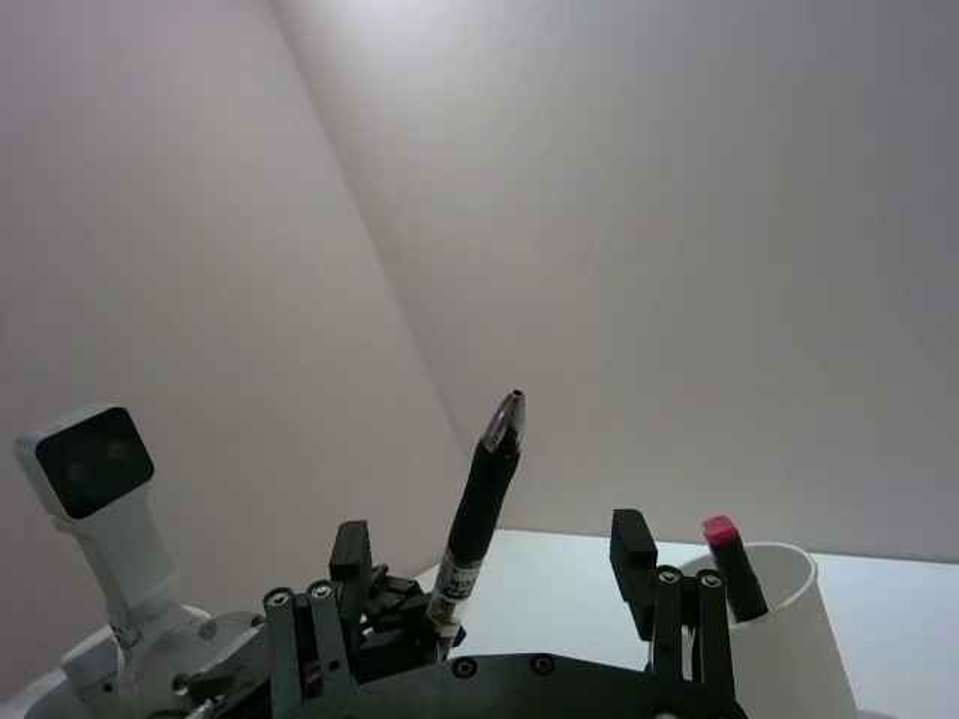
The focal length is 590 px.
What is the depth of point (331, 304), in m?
0.947
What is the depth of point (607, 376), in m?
0.663
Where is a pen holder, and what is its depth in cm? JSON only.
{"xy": [787, 662], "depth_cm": 25.8}
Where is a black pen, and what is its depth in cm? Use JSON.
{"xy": [498, 450], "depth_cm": 14.7}
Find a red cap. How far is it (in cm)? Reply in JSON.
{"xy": [721, 531], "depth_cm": 25.2}
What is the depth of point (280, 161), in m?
0.927
